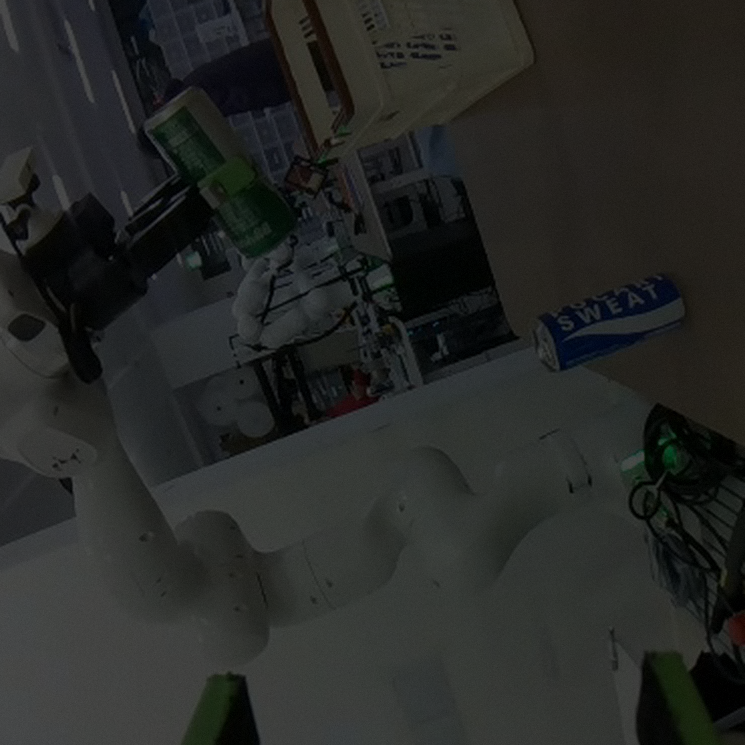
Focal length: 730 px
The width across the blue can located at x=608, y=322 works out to 53 millimetres.
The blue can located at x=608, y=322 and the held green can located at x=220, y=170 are 342 millimetres apart.
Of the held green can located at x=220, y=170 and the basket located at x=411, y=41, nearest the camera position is the held green can.
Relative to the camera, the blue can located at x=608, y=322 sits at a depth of 599 millimetres.
